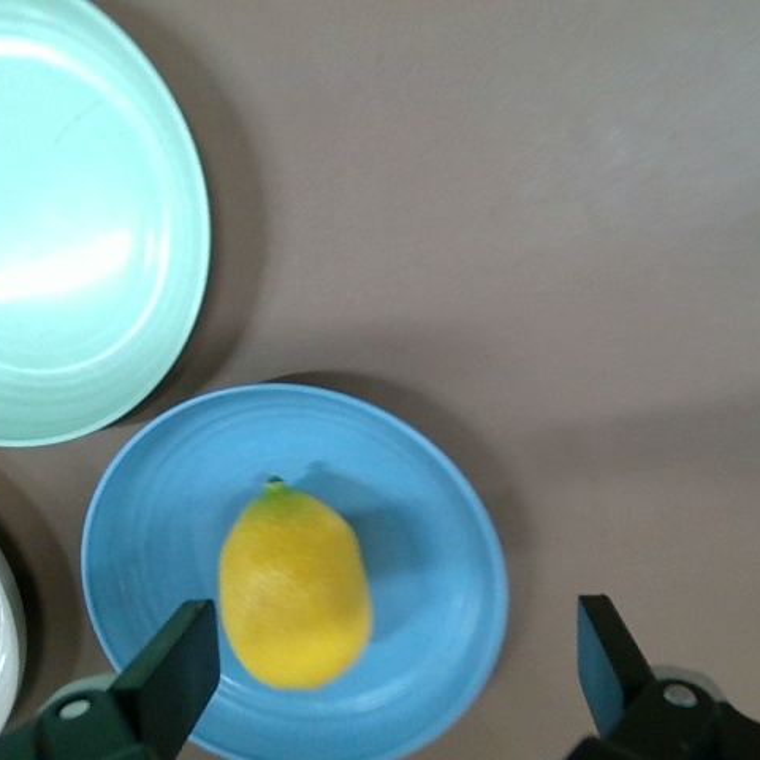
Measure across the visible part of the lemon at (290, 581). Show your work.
Real size ≈ 8.5 cm
Opposite edges: (271, 482), (312, 687)
Size in the image = sqrt((312 - 271)^2 + (687 - 482)^2) = 209 px
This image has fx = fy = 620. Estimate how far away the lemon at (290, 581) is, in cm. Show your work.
Distance from the camera = focal length * real size / size in the image = 620 * 8.5 / 209 = 25.2 cm
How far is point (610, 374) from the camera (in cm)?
27.2
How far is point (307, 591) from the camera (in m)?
0.237
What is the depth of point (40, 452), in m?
0.298
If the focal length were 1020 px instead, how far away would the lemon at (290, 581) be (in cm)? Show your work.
Distance from the camera = focal length * real size / size in the image = 1020 * 8.5 / 209 = 41.5 cm
